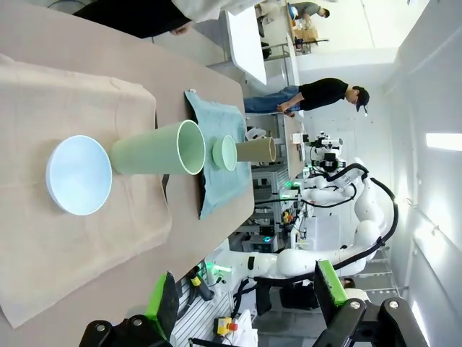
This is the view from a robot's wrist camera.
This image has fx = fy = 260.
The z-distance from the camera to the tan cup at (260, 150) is 37.7 inches.
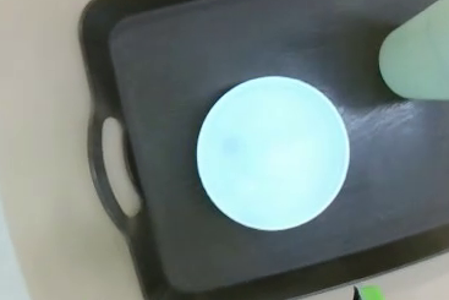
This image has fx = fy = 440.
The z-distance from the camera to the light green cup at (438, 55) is 10.5 inches.
